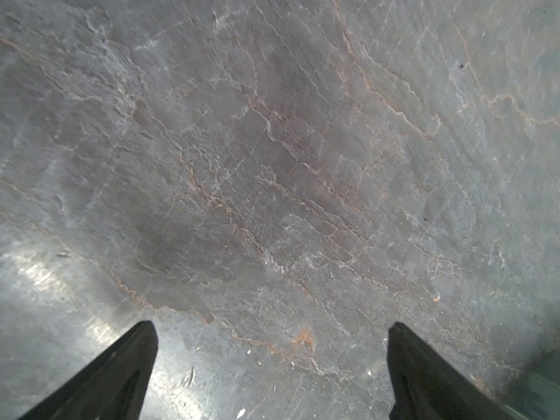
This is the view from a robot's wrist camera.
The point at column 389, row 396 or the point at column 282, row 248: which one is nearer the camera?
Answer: the point at column 282, row 248
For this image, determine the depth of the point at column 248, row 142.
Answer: 0.139 meters
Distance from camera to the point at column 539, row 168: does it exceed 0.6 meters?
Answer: no
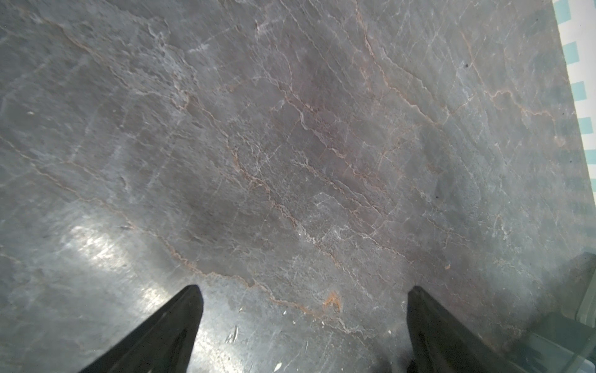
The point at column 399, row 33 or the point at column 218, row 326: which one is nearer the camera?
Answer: the point at column 218, row 326
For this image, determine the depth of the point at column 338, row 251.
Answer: 0.167 meters
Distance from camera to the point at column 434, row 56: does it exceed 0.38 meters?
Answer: no
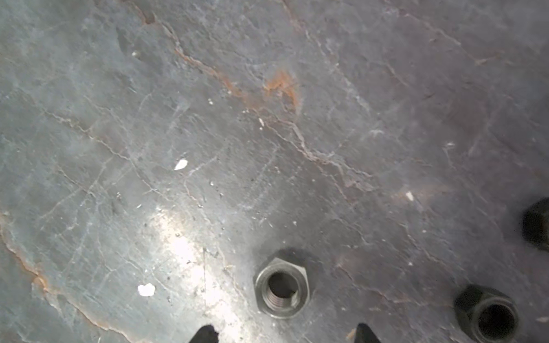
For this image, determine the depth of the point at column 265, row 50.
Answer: 0.130 meters
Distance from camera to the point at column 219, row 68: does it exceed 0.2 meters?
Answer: no
